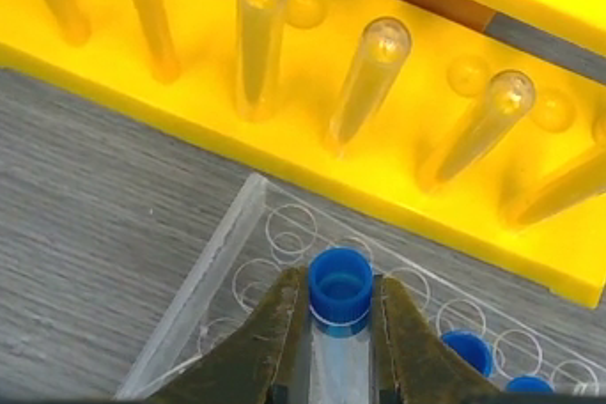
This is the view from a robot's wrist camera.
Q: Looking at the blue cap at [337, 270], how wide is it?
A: I'd say 1.2 centimetres.
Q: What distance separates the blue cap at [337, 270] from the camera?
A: 14.4 centimetres from the camera.
